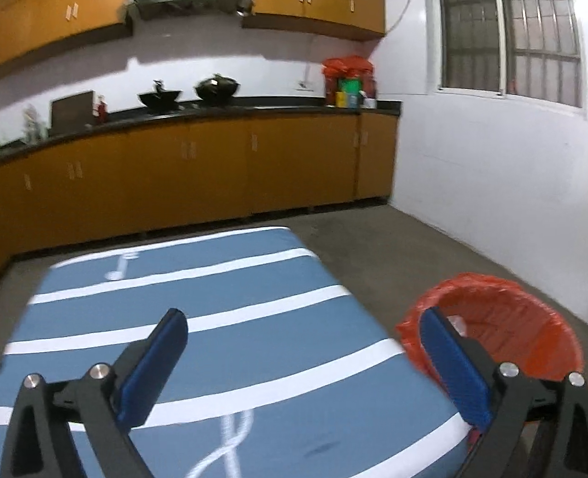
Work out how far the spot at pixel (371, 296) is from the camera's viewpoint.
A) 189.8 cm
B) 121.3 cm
B
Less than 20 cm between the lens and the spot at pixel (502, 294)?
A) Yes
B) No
B
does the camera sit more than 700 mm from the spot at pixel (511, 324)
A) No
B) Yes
A
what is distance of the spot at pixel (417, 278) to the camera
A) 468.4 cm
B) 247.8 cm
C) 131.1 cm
C
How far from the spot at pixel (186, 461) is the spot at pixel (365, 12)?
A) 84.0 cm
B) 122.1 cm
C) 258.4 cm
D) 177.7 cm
C
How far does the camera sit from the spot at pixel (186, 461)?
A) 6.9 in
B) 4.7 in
A
